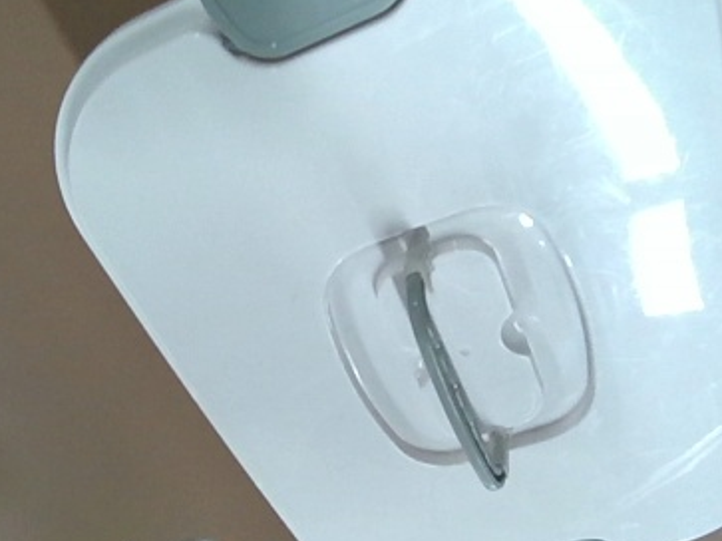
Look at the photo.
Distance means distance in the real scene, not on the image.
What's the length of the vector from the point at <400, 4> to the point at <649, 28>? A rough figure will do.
About 3 in, straight-line.
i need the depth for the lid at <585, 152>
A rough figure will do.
The camera is 11 in from the lid at <585, 152>.
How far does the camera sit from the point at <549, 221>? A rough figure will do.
Depth: 11 in.
